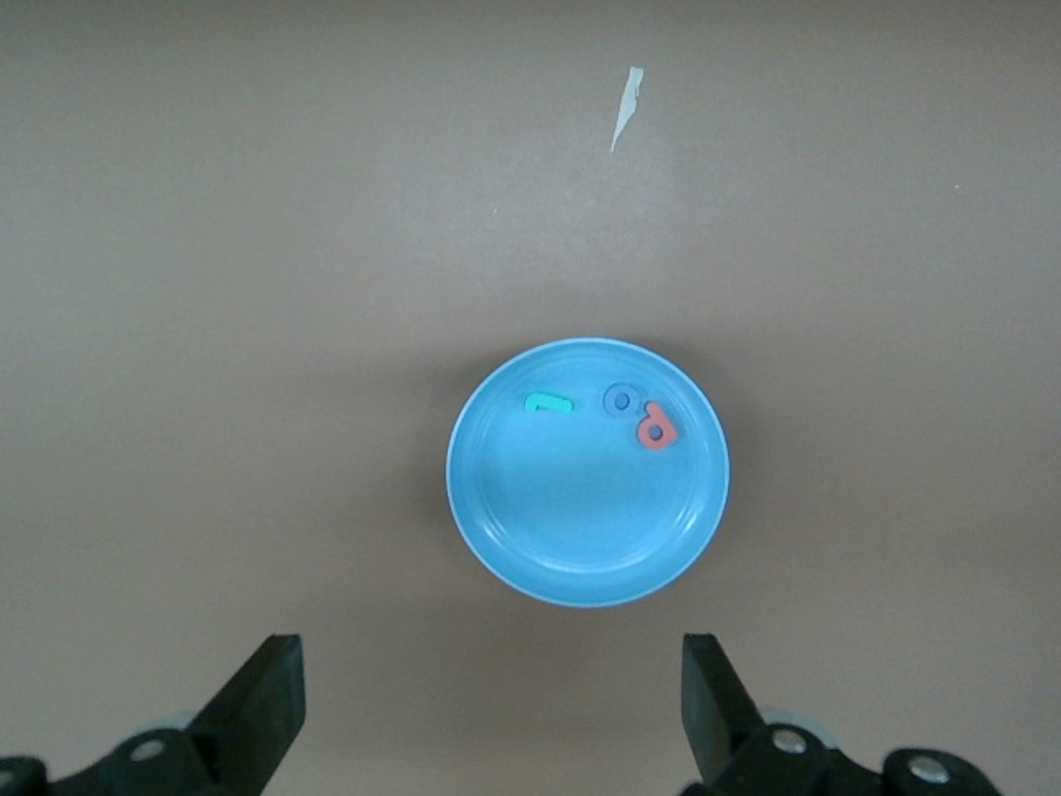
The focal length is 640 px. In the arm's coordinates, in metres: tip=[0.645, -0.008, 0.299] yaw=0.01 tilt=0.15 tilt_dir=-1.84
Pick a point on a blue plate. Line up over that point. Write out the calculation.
Blue plate: at (587, 463)
Where the gripper would land: (537, 396)
Error right in the picture ≈ 0.035 m
Error up in the picture ≈ -0.050 m
Picture right, in the arm's axes = (cos(yaw), sin(yaw)) = (cos(0.01), sin(0.01)) = (1.000, 0.010)
Picture up, in the arm's axes = (-sin(yaw), cos(yaw)) = (-0.010, 1.000)
Move = error right * picture right + error up * picture up = 0.035 * (1.000, 0.010) + (-0.050) * (-0.010, 1.000) = (0.036, -0.050) m
Target = tip + move = (0.645, -0.008) + (0.036, -0.050) = (0.681, -0.058) m
Distance to move = sqrt(0.036^2 + (-0.050)^2) = 0.062 m
Already lined up (within 0.02 m)? 0.062 >= 0.02, so no
